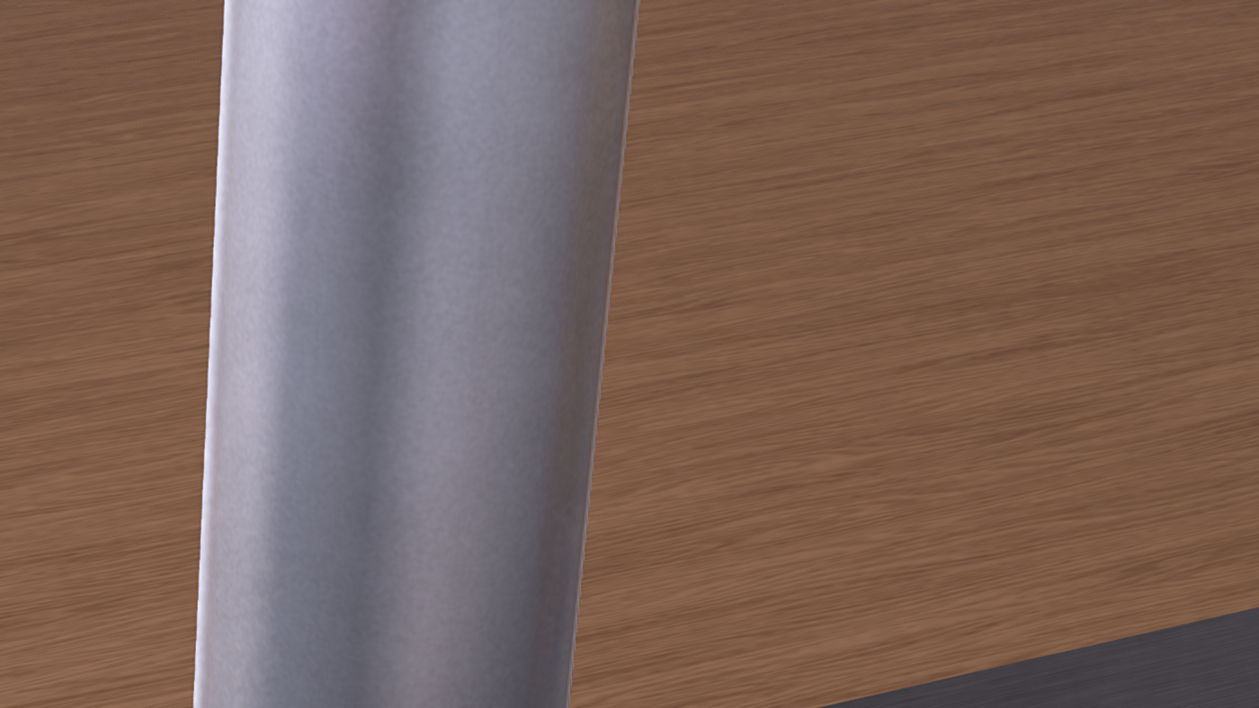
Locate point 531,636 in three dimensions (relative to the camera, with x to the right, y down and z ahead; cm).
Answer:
(-1.2, 3.5, 28.8)

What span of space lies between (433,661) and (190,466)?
6.892 feet

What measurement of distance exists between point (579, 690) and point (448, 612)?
172.1 centimetres

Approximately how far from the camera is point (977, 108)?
313.2 cm

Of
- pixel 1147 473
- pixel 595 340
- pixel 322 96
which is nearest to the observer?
pixel 322 96

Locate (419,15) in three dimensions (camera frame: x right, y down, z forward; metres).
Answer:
(-0.023, -0.037, 0.255)

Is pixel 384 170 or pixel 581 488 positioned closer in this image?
pixel 384 170

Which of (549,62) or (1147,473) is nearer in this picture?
(549,62)

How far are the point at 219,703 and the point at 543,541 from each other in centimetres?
4.6

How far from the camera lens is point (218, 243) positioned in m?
0.282

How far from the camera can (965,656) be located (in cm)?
200.8

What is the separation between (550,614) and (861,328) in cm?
229.0

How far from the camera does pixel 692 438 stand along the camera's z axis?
2360 mm

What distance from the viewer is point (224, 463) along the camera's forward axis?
283 millimetres

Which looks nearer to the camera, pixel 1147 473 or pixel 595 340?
pixel 595 340

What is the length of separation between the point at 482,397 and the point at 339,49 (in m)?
0.043

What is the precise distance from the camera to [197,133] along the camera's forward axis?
10.285 feet

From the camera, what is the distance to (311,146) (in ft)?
0.861

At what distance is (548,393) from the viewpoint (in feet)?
0.907

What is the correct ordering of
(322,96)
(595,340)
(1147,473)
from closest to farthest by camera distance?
1. (322,96)
2. (595,340)
3. (1147,473)

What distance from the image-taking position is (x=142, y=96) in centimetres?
326.4

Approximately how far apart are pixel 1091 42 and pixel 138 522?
5.538 feet

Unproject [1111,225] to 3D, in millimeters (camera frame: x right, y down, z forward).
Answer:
(574, -152, 2784)
